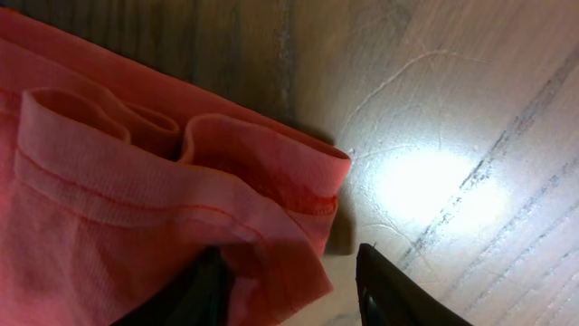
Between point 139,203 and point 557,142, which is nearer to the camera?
point 139,203

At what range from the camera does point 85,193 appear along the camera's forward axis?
0.063 metres

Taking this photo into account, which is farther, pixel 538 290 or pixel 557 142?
pixel 538 290

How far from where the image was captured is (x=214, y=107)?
0.080 meters

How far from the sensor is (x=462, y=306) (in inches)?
4.39

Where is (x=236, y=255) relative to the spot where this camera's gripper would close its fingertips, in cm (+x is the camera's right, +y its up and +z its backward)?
(-1.4, 0.8, 1.2)

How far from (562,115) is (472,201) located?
0.035 meters

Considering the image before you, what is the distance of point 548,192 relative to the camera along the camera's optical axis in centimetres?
9.4

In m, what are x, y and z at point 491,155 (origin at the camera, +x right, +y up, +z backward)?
(0.063, 0.002, -0.089)

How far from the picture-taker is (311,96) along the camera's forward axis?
83mm

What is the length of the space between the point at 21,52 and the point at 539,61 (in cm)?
13.6

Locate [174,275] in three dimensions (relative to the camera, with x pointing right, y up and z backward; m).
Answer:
(-0.030, -0.030, -0.077)

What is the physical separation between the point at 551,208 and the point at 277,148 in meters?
0.094

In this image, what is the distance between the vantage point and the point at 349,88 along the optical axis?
0.270ft

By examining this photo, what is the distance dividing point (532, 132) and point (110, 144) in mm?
114

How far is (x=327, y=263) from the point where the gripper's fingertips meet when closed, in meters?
0.017

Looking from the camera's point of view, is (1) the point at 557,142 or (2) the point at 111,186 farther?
(1) the point at 557,142

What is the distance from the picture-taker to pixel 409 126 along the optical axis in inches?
3.39

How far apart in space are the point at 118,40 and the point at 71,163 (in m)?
0.036

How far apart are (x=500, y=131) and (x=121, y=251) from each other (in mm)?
109

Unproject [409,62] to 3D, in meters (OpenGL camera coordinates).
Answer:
(0.033, 0.027, -0.080)

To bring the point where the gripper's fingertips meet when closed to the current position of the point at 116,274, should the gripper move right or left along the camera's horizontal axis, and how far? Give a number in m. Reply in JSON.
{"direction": "left", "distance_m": 0.041}

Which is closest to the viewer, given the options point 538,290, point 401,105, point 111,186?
point 111,186

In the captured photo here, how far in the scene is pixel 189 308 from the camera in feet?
0.213

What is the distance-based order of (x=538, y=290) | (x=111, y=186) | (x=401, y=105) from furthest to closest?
1. (x=538, y=290)
2. (x=401, y=105)
3. (x=111, y=186)

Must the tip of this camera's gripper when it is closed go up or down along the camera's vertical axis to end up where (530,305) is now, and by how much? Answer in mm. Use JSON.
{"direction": "down", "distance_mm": 20}

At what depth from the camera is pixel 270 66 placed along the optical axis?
80mm
